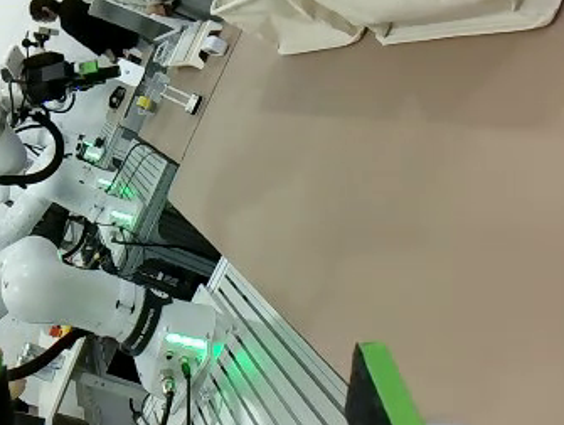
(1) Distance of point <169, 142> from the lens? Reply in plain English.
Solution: That's 2283 millimetres.
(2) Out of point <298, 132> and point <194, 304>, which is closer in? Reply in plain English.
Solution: Point <298, 132> sits closer.
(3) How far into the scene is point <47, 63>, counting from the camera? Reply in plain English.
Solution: Around 1055 millimetres.
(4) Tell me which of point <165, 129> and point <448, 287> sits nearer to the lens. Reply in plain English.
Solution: Point <448, 287> is closer.
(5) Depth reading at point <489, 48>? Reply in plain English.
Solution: About 496 millimetres.
